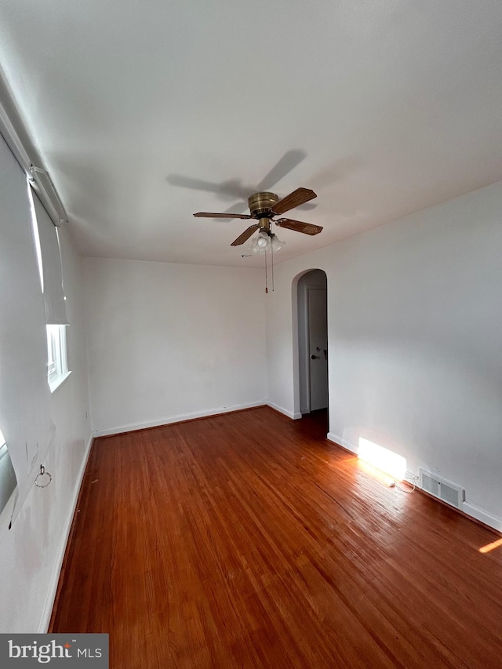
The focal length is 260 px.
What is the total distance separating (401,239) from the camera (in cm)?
245

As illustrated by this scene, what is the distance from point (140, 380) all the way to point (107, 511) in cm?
190

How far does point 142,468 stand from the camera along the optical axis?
289cm

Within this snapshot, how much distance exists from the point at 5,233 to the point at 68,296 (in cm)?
160

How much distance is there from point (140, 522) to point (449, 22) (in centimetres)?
318

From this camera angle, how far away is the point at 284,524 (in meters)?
2.02

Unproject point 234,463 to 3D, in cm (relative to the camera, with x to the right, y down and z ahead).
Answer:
(-18, 144, 294)

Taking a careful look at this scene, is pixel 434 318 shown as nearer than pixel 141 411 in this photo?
Yes

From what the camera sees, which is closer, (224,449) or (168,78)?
(168,78)

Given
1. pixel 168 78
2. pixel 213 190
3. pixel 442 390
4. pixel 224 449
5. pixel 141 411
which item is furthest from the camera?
pixel 141 411

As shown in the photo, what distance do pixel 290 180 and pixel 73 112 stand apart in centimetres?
120

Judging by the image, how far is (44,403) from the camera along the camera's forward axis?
135 cm

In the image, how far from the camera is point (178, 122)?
121 cm

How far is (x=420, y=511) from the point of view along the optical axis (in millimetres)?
2127

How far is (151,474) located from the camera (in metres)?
2.78

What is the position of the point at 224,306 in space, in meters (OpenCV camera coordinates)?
(-0.45, -0.48, 4.44)

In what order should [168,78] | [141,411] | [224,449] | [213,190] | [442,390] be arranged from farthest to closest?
1. [141,411]
2. [224,449]
3. [442,390]
4. [213,190]
5. [168,78]

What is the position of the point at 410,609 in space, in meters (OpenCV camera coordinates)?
(0.87, 1.49, 1.42)

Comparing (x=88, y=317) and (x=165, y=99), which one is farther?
(x=88, y=317)

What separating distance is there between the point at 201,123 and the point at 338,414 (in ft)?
10.5

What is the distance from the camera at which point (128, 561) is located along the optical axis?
175cm

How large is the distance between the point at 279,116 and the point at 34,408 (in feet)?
5.72

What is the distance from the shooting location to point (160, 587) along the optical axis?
1573 millimetres
